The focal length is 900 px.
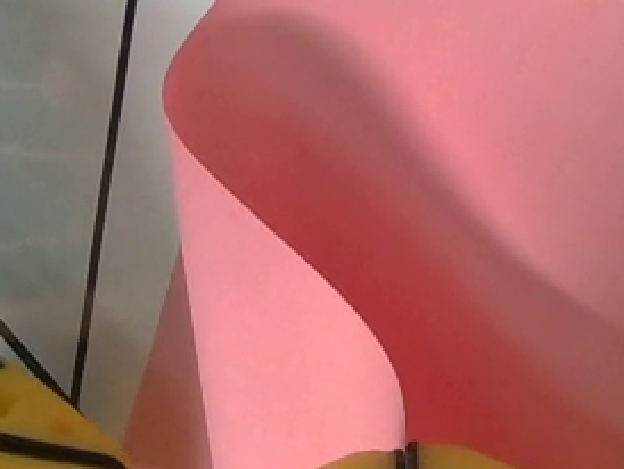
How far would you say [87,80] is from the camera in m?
0.187

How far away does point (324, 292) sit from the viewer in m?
0.125

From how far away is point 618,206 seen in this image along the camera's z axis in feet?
0.304

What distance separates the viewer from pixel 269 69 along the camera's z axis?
0.137 m

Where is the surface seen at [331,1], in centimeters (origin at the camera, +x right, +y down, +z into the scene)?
(0.3, -3.3, 12.6)

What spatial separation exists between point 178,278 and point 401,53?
67mm

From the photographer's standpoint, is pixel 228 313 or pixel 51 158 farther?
pixel 51 158

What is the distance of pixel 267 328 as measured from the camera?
137 mm

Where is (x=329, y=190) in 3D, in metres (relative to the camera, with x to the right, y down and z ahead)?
(0.003, -0.006, 0.127)

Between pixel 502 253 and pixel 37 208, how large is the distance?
134mm

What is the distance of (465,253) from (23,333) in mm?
141

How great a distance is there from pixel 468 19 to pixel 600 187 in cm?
2.7

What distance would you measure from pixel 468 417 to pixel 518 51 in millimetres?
44

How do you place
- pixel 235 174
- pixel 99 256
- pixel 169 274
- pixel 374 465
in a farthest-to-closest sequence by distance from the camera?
pixel 99 256 → pixel 169 274 → pixel 235 174 → pixel 374 465

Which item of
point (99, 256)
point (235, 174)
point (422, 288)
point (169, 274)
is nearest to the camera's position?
point (422, 288)

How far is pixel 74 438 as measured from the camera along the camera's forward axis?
15.7cm

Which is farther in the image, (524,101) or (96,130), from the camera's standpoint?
(96,130)

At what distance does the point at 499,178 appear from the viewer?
10.4 cm

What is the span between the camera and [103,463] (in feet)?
0.500

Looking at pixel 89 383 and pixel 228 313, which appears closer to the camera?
pixel 228 313

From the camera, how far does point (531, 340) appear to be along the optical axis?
10.2 centimetres

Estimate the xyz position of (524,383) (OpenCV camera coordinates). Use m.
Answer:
(0.025, 0.017, 0.103)

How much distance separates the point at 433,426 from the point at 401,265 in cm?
2.1
